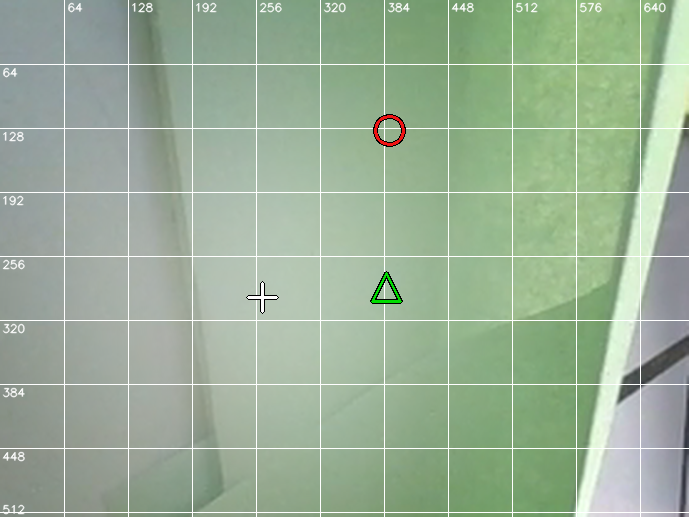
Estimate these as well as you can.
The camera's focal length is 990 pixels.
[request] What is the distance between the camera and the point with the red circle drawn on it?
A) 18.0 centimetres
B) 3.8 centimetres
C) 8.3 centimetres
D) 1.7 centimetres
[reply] C
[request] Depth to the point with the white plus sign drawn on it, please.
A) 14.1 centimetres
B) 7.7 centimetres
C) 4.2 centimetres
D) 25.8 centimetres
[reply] B
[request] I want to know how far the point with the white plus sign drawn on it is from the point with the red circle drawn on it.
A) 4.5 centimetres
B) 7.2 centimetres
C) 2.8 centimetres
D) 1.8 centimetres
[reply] D
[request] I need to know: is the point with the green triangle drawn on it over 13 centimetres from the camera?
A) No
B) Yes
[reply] A
